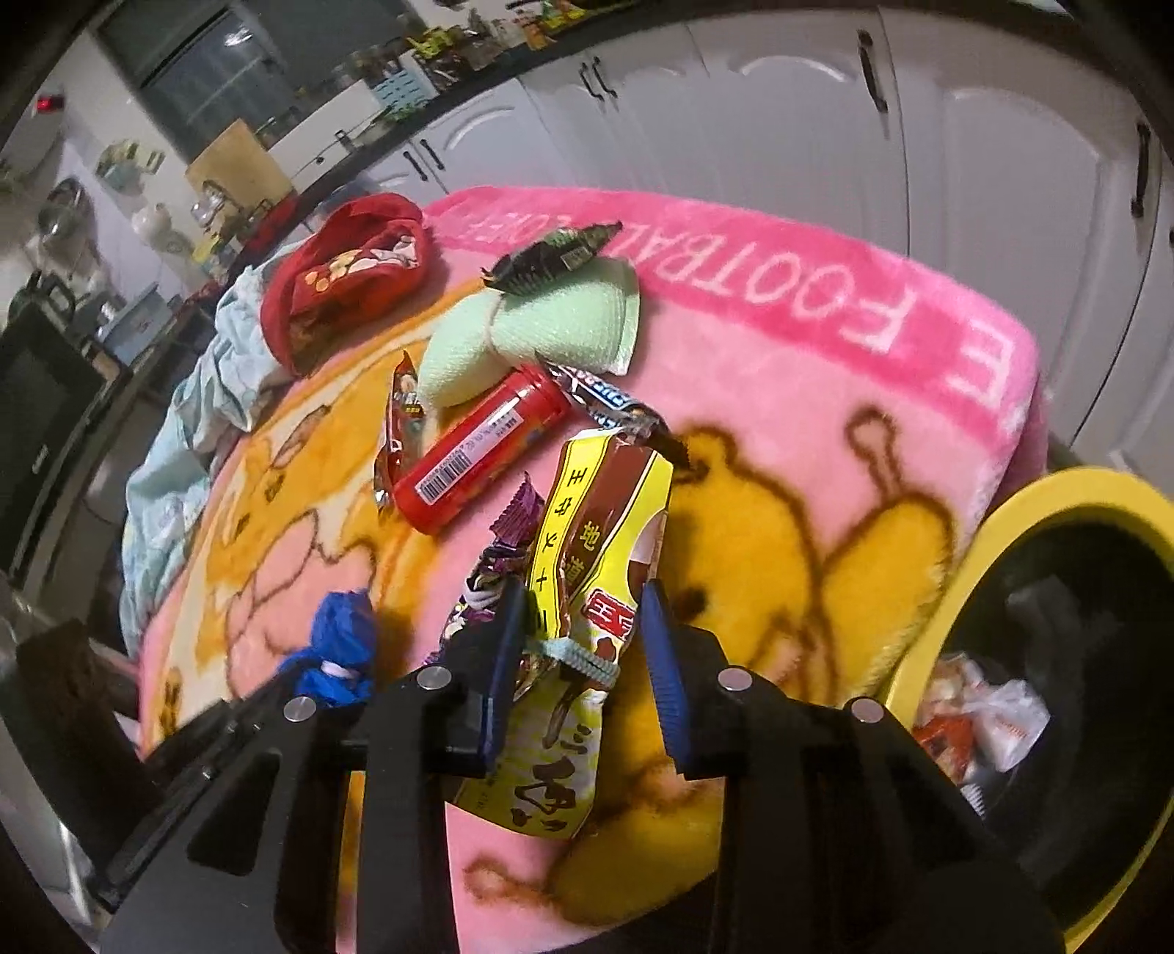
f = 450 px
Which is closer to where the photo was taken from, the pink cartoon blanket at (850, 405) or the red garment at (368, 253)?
The pink cartoon blanket.
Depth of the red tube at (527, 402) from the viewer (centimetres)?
19 centimetres.
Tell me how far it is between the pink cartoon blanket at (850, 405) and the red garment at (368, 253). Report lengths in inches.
15 inches.
